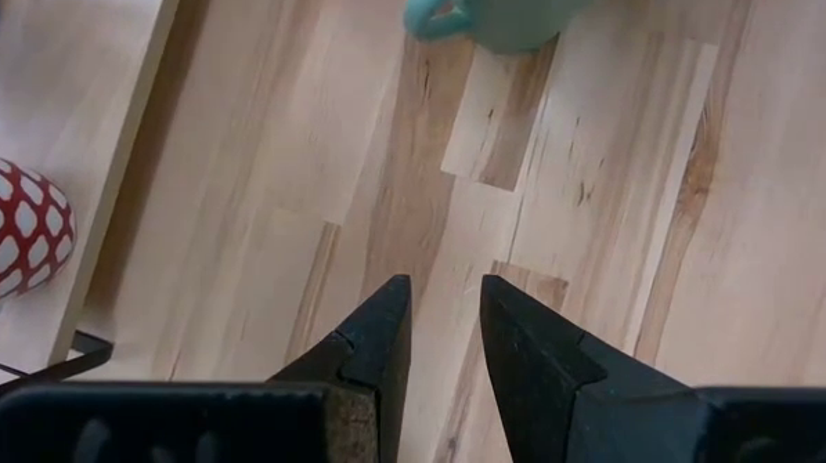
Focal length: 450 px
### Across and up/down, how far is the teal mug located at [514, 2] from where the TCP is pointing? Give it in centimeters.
Right: 3.4 cm, then up: 7.8 cm

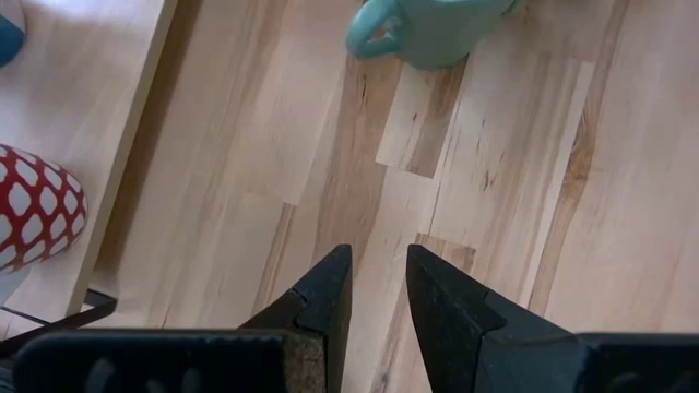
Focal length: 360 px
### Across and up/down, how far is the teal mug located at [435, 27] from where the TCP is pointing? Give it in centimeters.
Right: 3.5 cm, then up: 7.8 cm

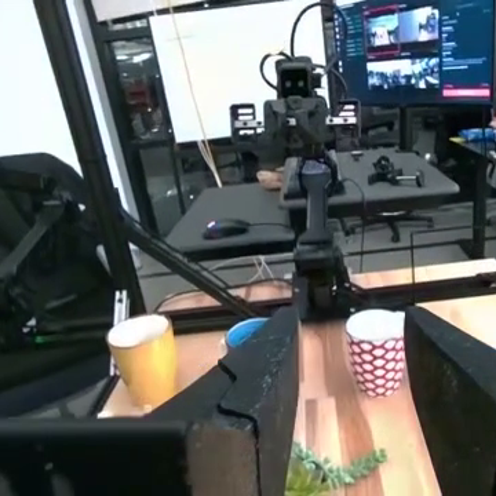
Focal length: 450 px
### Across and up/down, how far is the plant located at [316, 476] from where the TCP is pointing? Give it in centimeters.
Left: 0.9 cm, then down: 31.9 cm

